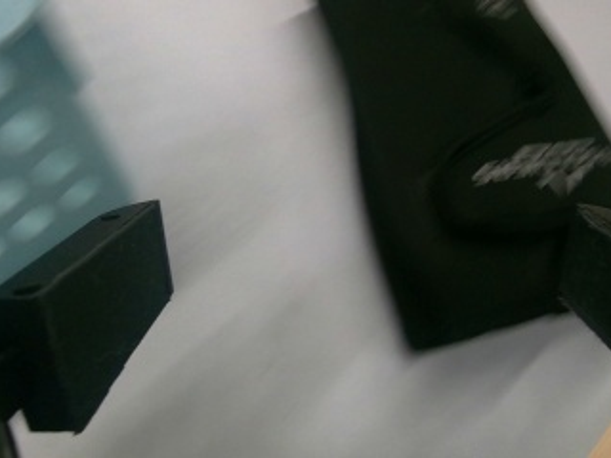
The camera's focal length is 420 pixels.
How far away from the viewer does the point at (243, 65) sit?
approx. 19.2 cm
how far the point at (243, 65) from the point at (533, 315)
approx. 16.0 cm
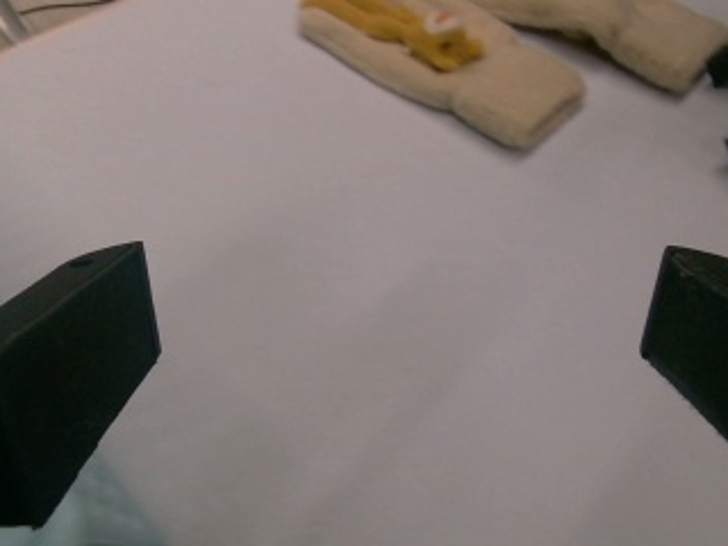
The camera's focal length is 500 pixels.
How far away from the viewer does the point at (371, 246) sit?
approx. 24.7 cm
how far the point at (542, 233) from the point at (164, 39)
approx. 28.7 cm
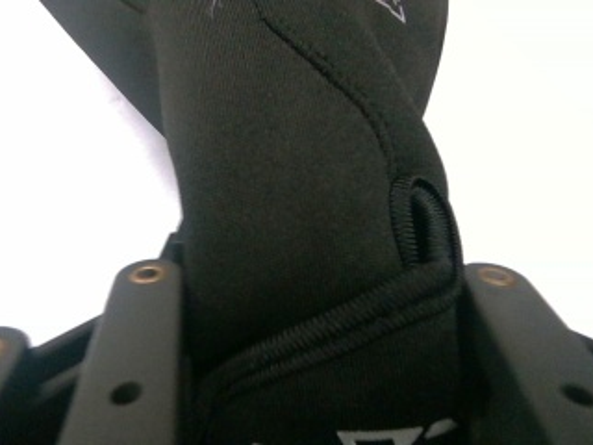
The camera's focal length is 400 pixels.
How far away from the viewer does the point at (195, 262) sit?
approx. 7.7 cm
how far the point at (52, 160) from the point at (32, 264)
approx. 3.5 cm
